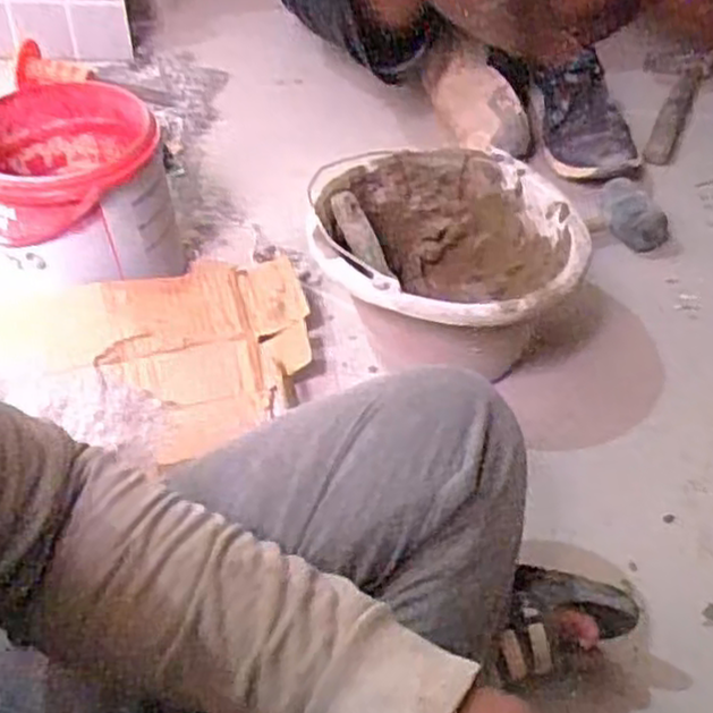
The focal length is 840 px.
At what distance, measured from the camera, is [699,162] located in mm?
1121

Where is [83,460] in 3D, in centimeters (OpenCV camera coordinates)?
(-12.5, 4.8, 41.3)

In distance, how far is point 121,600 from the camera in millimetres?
375

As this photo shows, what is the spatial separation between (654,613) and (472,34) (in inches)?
28.82

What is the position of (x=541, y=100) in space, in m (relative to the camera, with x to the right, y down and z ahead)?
(0.253, -0.351, 1.123)

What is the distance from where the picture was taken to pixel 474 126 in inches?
43.40

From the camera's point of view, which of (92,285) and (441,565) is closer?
(441,565)

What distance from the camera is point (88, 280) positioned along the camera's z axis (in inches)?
34.30

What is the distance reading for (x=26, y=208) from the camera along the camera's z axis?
2.620 ft

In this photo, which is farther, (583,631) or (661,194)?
(661,194)

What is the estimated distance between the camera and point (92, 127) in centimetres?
92.0

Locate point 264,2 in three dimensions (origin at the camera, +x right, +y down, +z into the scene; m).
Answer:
(-0.136, -0.542, 1.310)

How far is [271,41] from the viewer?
1.30 meters

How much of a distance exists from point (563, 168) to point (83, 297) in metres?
0.59

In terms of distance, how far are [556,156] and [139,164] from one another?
1.726 feet

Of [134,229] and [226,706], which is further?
[134,229]

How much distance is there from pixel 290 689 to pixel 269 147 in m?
0.92

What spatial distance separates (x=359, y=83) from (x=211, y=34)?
0.27 m

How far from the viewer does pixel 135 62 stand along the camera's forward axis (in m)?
1.26

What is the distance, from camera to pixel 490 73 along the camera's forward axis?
42.85 inches

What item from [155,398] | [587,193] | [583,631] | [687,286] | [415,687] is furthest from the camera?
[587,193]

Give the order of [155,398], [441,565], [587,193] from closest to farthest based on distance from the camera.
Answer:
[441,565] → [155,398] → [587,193]

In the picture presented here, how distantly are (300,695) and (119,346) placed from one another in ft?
1.81
